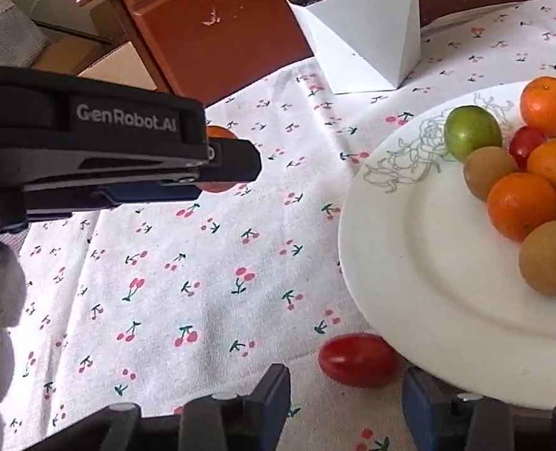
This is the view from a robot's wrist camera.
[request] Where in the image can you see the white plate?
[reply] <476, 334>
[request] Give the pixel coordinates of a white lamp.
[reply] not found
